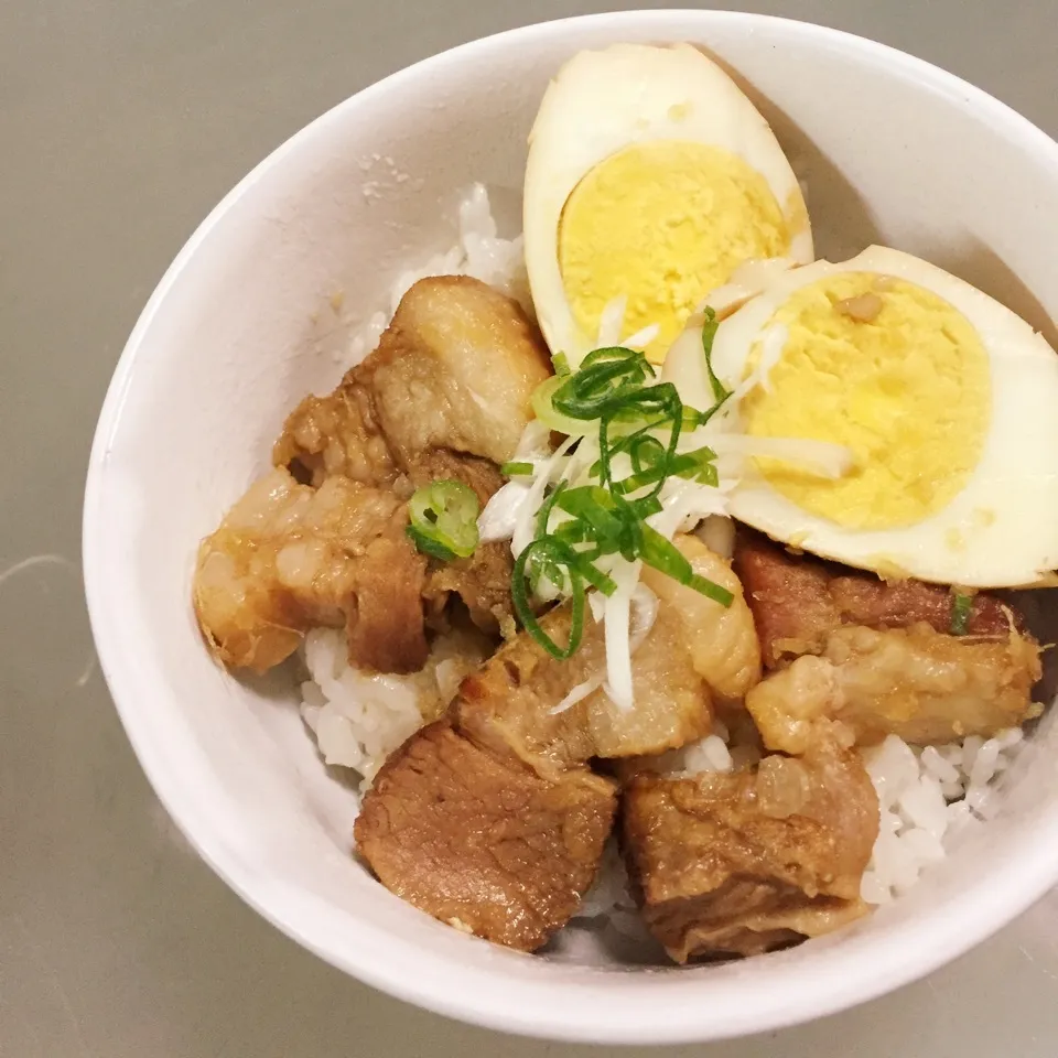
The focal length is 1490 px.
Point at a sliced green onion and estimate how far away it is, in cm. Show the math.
Pixel: (576, 593)
Endpoints: (539, 537), (561, 660)
Size in the image = √((561 - 539)² + (660 - 537)²) = 125 px
Actual size ≈ 1.6 cm
Depth = focal length · actual size / size in the image = 1490 · 1.6 / 125 = 19.1 cm
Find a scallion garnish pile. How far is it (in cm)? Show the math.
Pixel: (593, 492)
Endpoints: (514, 604), (712, 313)
Size in the image = √((712 - 514)² + (604 - 313)²) = 352 px
Actual size ≈ 4.6 cm
Depth = focal length · actual size / size in the image = 1490 · 4.6 / 352 = 19.5 cm
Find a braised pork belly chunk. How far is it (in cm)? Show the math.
Pixel: (369, 485)
Endpoints: (254, 667), (511, 303)
Size in the image = √((511 - 254)² + (667 - 303)²) = 446 px
Actual size ≈ 6.2 cm
Depth = focal length · actual size / size in the image = 1490 · 6.2 / 446 = 20.7 cm
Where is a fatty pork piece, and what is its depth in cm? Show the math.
Pixel: (531, 776)
Endpoints: (402, 895), (733, 584)
Size in the image = √((733 - 402)² + (895 - 584)²) = 454 px
Actual size ≈ 5.7 cm
Depth = focal length · actual size / size in the image = 1490 · 5.7 / 454 = 18.7 cm
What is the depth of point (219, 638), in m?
0.20
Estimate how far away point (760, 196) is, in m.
0.21
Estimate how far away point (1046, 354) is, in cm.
19.8
